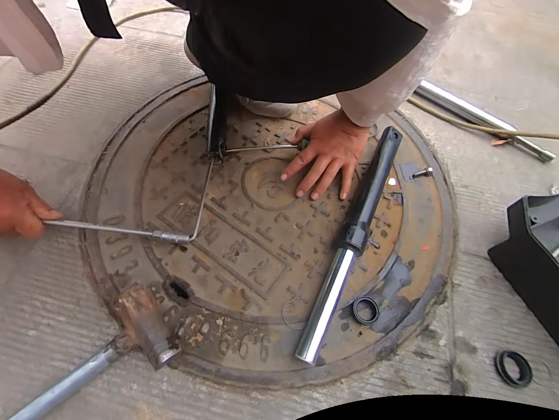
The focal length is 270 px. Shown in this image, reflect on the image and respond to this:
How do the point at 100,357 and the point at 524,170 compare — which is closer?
the point at 100,357

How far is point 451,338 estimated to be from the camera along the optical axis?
362 millimetres

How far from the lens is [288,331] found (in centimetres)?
35.7

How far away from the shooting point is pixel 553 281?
342 mm

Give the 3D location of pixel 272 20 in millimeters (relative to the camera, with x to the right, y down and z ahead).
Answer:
(-8, -221, 318)

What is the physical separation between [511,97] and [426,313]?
21.65 inches

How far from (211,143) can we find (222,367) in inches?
13.06

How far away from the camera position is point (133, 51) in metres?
0.613

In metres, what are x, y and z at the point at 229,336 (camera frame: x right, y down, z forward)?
(-0.064, 0.164, 0.351)

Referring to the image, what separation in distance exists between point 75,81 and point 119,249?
40.4 centimetres

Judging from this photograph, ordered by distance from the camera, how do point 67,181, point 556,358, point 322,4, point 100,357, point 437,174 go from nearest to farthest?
point 322,4 → point 100,357 → point 556,358 → point 67,181 → point 437,174

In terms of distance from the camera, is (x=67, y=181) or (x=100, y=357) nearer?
(x=100, y=357)

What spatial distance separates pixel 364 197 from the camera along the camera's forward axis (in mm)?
424

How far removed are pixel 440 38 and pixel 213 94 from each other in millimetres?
372

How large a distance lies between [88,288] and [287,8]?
42.7 cm

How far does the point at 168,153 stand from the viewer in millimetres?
485

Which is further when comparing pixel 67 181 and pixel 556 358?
pixel 67 181

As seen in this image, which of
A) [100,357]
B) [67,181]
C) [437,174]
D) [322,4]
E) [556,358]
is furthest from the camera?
[437,174]

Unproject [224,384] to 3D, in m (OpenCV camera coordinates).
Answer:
(-0.066, 0.209, 0.325)

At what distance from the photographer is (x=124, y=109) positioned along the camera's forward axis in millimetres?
527

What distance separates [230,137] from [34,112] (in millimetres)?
367

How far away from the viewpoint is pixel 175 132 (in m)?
0.511

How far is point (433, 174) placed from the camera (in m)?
0.493
